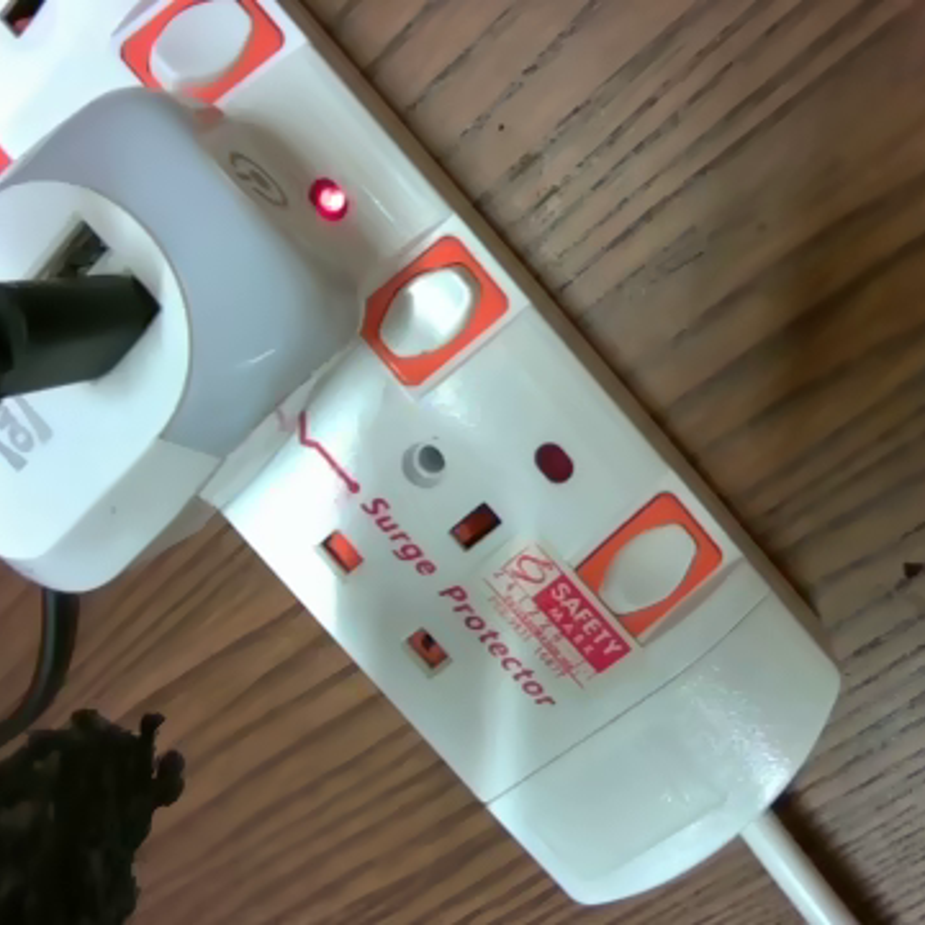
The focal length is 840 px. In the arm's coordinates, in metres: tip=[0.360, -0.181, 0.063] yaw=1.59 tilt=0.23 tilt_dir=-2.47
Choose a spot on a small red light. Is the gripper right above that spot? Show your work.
Small red light: at (332, 201)
Going straight down, the gripper lands at: (595, 602)
Gap right in the image ≈ -0.043 m
Gap up in the image ≈ 0.065 m
Image right, in the arm's axes = (cos(yaw), sin(yaw)) = (cos(1.59), sin(1.59)) = (-0.019, 1.000)
Image up, in the arm's axes = (-sin(yaw), cos(yaw)) = (-1.000, -0.019)
Move = gap right × image right + gap up × image up = -0.043 × (-0.019, 1.000) + 0.065 × (-1.000, -0.019) = (-0.064, -0.044) m
New position = tip + move = (0.360, -0.181) + (-0.064, -0.044) = (0.296, -0.225) m
Distance to move = √((-0.064)² + (-0.044)²) = 0.078 m
Lined up (within 0.02 m)? 0.078 ≥ 0.02, so no
